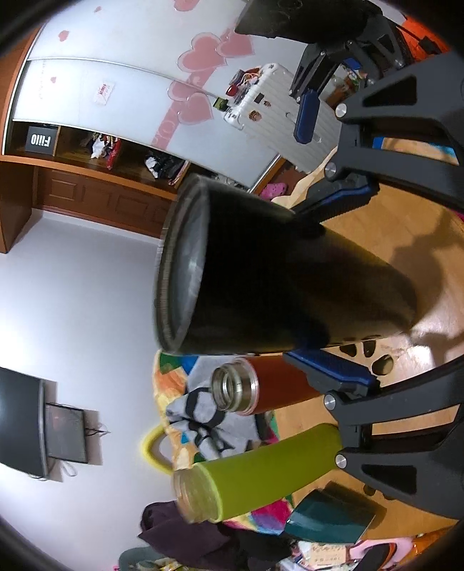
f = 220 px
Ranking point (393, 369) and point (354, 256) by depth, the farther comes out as point (393, 369).
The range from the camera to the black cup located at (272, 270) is 0.065 m.
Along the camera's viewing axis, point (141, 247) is 2.306 m out.
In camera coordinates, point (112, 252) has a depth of 2.038 m.
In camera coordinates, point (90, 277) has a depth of 1.738 m.
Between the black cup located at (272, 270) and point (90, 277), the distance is 2.125 m.
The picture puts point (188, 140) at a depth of 1.115 m.
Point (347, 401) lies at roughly 0.064 m from the camera.
